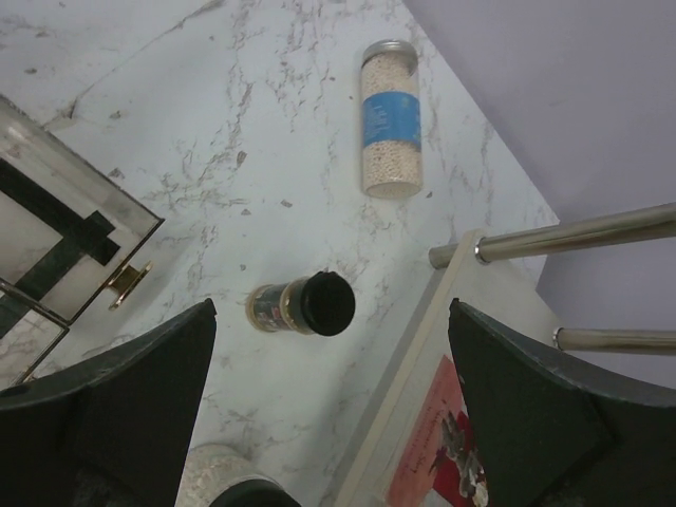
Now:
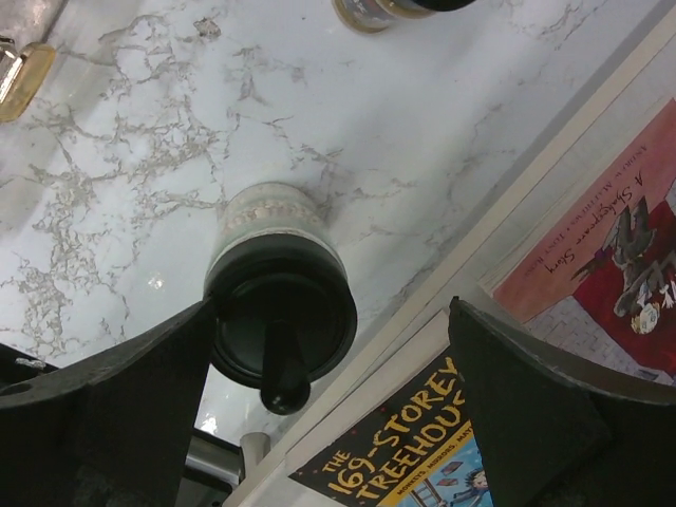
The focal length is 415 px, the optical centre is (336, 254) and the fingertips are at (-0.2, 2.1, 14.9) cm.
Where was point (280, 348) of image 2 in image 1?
out of view
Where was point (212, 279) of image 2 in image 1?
out of view
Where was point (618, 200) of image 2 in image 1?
[437, 415]
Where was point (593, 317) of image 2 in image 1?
[450, 502]
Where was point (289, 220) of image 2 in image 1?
[231, 473]
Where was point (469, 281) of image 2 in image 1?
[366, 493]
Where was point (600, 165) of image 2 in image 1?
[421, 396]
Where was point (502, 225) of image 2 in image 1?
[377, 447]
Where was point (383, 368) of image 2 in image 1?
out of view
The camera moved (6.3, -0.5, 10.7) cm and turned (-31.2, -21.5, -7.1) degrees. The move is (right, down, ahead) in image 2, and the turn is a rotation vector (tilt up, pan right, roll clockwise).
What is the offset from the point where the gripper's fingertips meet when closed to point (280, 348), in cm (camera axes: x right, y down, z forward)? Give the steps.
Match in image 1: out of view, so can't triangulate
Depth by eye ~ 13.5 cm
Right of the camera = (x - centre x) * depth / focal length = (280 - 336) * 13.5 / 415 = -1.8 cm
Down from the camera = (y - centre y) * depth / focal length = (348 - 254) * 13.5 / 415 = 3.1 cm
Offset = (right, down, depth) - fingertips = (-1.8, 3.1, 13.5) - (-0.2, 2.1, 14.9) = (-1.6, 1.0, -1.4) cm
Between the fingers? yes
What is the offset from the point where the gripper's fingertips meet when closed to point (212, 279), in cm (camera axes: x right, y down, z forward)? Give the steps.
Match in image 1: out of view, so can't triangulate
Depth by eye ~ 15.3 cm
Right of the camera = (x - centre x) * depth / focal length = (212 - 336) * 15.3 / 415 = -4.6 cm
Down from the camera = (y - centre y) * depth / focal length = (279 - 254) * 15.3 / 415 = 0.9 cm
Offset = (right, down, depth) - fingertips = (-4.6, 0.9, 15.3) - (-0.2, 2.1, 14.9) = (-4.4, -1.2, 0.4) cm
Between the fingers? maybe
